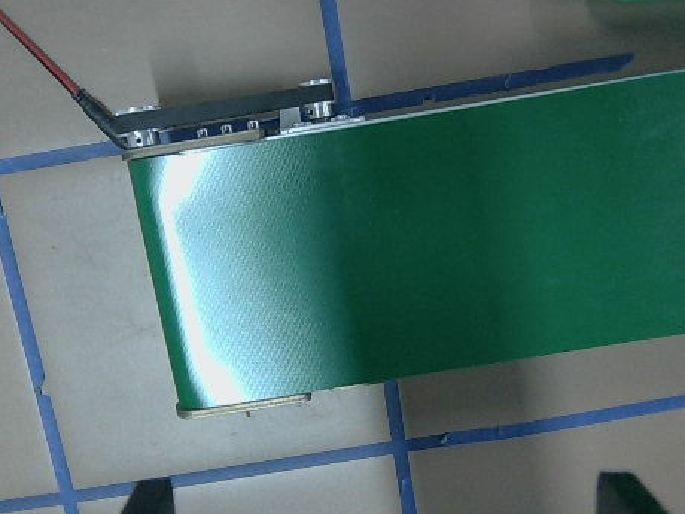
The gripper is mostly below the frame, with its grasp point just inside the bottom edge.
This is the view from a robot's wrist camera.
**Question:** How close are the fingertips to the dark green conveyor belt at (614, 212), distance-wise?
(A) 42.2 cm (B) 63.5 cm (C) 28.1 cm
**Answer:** (C) 28.1 cm

